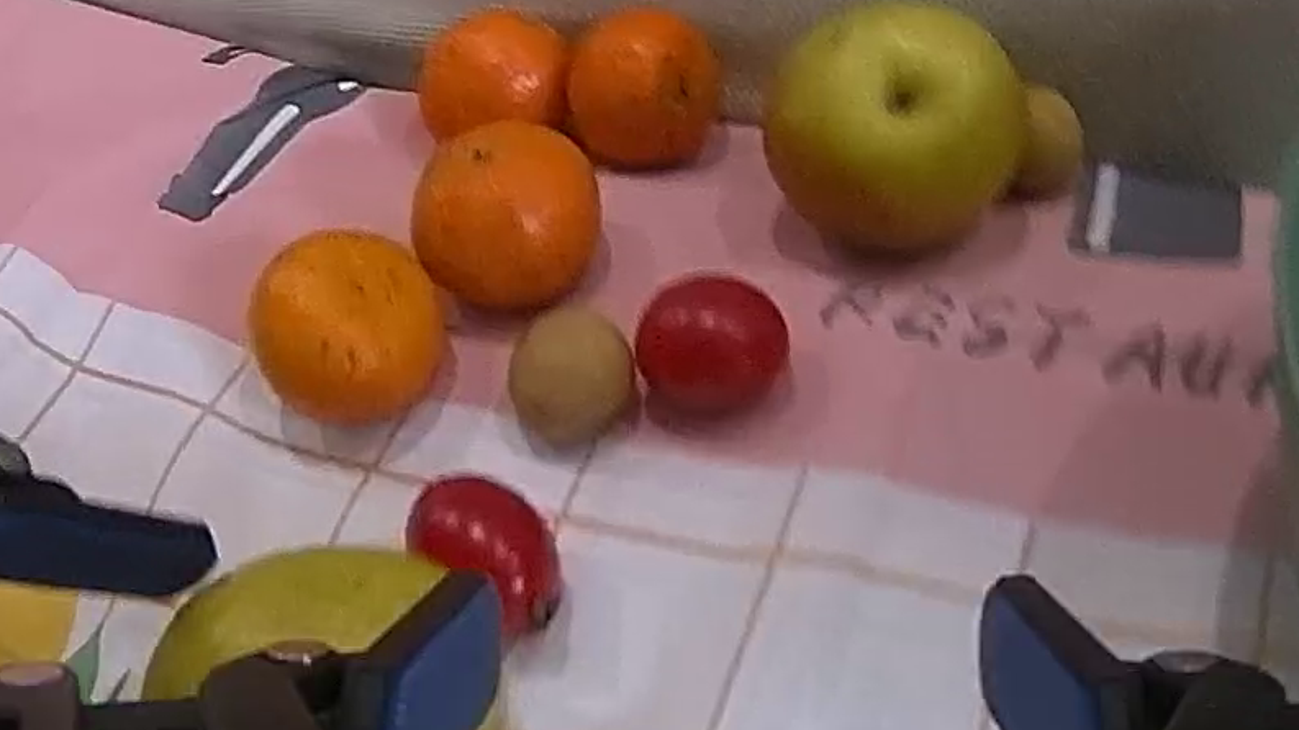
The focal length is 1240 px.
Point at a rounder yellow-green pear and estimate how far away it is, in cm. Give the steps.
Position in the image: (891, 133)
Edges: (764, 127), (1024, 127)
Apparent size = 1024 - 764 = 260 px
True size ~ 6.0 cm
Depth = focal length * true size / apparent size = 1240 * 6.0 / 260 = 28.6 cm
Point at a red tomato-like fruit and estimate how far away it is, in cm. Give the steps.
Position in the image: (710, 347)
Edges: (634, 345), (788, 345)
Apparent size = 788 - 634 = 154 px
True size ~ 3.3 cm
Depth = focal length * true size / apparent size = 1240 * 3.3 / 154 = 26.6 cm
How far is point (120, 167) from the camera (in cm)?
34.2
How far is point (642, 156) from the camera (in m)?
0.33
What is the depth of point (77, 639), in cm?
23.9
